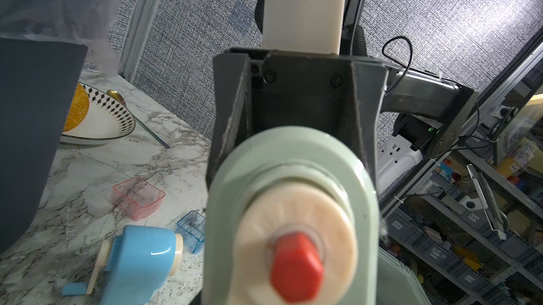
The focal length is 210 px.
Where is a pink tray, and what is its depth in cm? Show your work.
Position in the image: (138, 198)
Opposite edges: (115, 185), (155, 210)
Size in pixels = √((155 − 115)² + (210 − 185)²) = 47 px
True size ≈ 7.4 cm
Distance from the camera = focal length × true size ÷ size in pixels = 210 × 7.4 ÷ 47 = 33.1 cm
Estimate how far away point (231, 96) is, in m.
0.107
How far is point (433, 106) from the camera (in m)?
0.357
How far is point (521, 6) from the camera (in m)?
0.545
